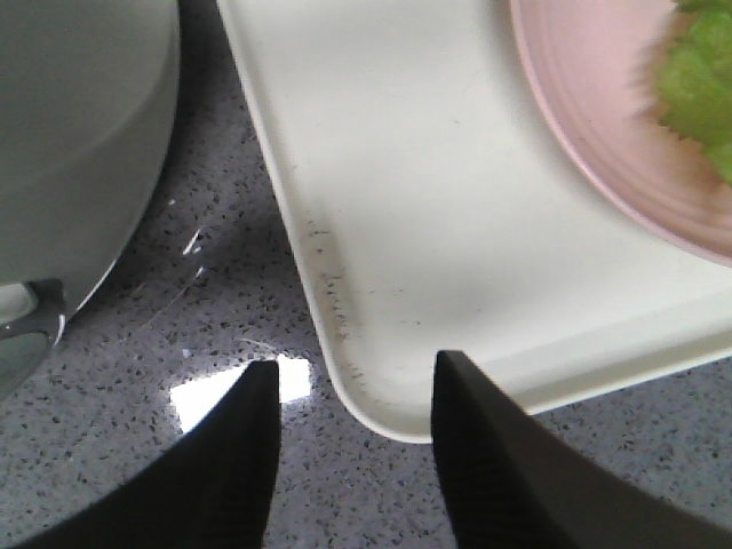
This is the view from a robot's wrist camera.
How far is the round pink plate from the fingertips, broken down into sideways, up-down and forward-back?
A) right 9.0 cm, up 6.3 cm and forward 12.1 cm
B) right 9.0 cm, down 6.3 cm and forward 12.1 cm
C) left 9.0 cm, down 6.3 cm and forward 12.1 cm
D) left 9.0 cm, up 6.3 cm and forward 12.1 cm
A) right 9.0 cm, up 6.3 cm and forward 12.1 cm
